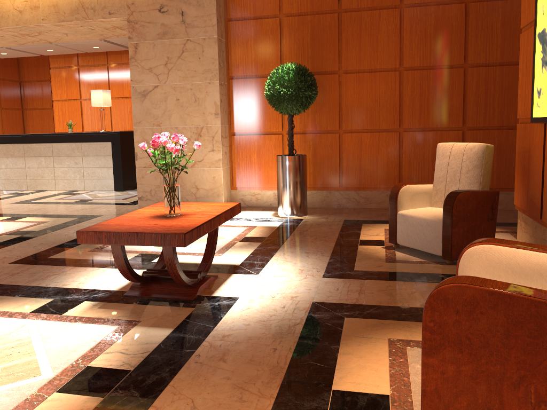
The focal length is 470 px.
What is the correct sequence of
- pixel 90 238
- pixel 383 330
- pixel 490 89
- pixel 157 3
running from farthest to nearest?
pixel 157 3, pixel 490 89, pixel 90 238, pixel 383 330

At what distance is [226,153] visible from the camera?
681 centimetres

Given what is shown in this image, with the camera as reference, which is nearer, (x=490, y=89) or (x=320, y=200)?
(x=490, y=89)

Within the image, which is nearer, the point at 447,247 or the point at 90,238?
the point at 90,238

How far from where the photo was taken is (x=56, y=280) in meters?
3.69

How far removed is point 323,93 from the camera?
21.3 feet

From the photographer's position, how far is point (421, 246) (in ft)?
13.4

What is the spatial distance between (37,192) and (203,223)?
742cm

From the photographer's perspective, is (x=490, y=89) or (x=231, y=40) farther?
(x=231, y=40)

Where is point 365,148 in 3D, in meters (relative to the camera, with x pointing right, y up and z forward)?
(1.26, 0.51, 6.47)

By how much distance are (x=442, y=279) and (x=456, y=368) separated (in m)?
1.93

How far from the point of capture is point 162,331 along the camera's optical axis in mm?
2707

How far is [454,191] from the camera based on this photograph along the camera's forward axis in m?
3.83

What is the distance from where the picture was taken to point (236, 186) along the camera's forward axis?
22.8 ft

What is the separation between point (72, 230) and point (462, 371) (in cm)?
494

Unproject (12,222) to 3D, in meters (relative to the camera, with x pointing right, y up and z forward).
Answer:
(-3.42, -0.48, 6.20)

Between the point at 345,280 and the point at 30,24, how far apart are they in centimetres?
621

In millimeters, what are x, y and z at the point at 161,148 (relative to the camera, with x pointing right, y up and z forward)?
(-791, 264, 3345)

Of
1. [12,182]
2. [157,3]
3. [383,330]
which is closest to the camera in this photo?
[383,330]

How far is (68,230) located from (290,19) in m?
3.97

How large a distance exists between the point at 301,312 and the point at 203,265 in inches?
39.0

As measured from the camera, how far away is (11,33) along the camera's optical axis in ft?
24.6

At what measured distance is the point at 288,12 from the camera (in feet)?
21.2
